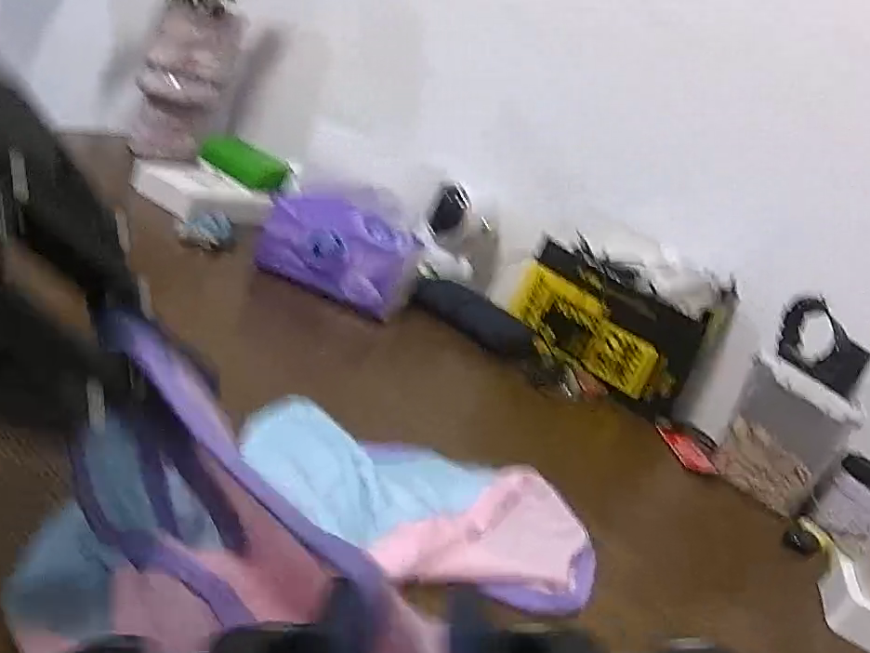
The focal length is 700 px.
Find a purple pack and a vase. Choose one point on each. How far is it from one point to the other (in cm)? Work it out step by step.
Purple pack: at (322, 244), depth ≈ 60.5 cm
Vase: at (188, 76), depth ≈ 85.5 cm
Offset across the image ≈ 40.3 cm
Depth offset = 85.5 - 60.5 = 25.0 cm
Straight-line distance = √(offset across the image² + depth offset²) = √(40.3² + 25.0²) = 47.4 cm
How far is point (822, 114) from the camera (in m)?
0.549
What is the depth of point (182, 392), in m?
0.203
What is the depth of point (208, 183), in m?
0.745
